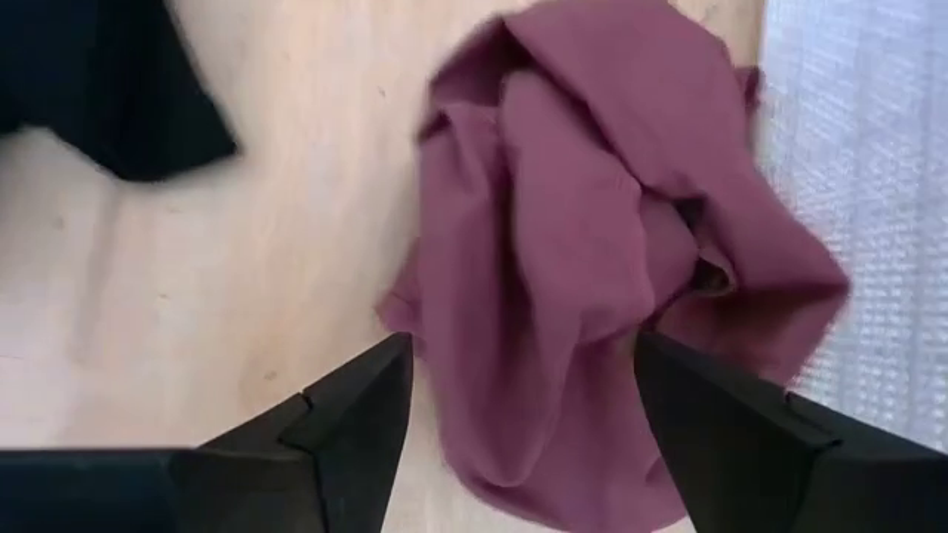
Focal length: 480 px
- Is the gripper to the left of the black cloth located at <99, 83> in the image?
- No.
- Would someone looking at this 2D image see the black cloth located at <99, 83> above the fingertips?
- Yes.
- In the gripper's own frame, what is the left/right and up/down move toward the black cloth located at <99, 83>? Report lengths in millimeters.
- Left by 116 millimeters, up by 58 millimeters.
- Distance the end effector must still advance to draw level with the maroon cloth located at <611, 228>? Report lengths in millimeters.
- Approx. 28 millimeters.
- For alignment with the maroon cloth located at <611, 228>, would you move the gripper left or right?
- Right.
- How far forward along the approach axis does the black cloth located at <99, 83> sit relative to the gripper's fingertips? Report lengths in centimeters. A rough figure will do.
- Approx. 5 centimeters.
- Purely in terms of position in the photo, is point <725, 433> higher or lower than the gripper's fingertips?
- Lower.
